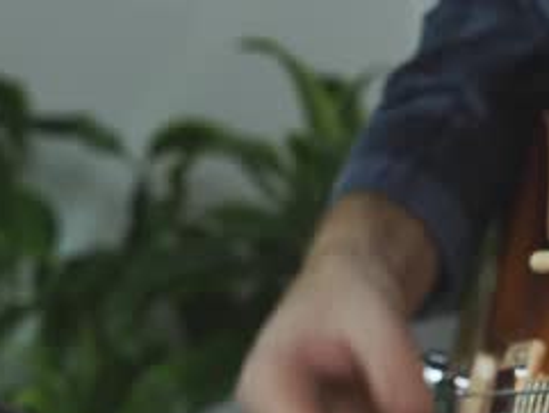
What's the camera depth reading for the shirt cuff near column 424, row 211 (inches)? Roughly is fine. 41in
how far away is point column 349, row 247 from the camera in this shot
I need it in inches. Roughly is fine. 40in
Checking: how far is point column 515, row 138 from my camera right now (inches)? Roughly is fine. 42in
depth from camera for point column 285, row 402
I need it in inches. Roughly is fine. 37in
